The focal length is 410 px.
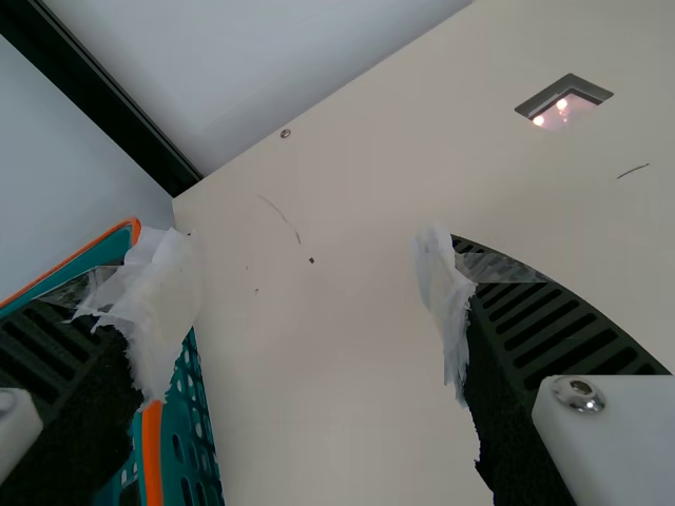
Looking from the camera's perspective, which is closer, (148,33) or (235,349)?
(235,349)

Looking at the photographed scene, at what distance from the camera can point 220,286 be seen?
0.405 meters

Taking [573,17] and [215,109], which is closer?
[573,17]

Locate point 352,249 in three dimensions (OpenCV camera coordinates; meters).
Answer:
(0.013, 0.003, 0.366)

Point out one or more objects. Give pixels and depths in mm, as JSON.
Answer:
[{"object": "basket", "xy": [159, 459], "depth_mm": 244}]

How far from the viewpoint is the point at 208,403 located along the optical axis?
335mm

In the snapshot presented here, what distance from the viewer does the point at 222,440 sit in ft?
1.023

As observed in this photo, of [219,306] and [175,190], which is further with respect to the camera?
[175,190]

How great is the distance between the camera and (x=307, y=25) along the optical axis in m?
0.512

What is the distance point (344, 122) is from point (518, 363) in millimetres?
433

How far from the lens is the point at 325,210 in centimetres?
40.7

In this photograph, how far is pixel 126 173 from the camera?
1.759 ft

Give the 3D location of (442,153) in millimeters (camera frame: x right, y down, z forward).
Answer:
(99, -88, 389)

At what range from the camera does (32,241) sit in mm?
549

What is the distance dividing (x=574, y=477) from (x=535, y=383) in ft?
0.061

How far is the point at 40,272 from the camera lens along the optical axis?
22.81 inches

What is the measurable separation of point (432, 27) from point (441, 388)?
1.623ft

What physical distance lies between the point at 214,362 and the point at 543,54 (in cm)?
43.6
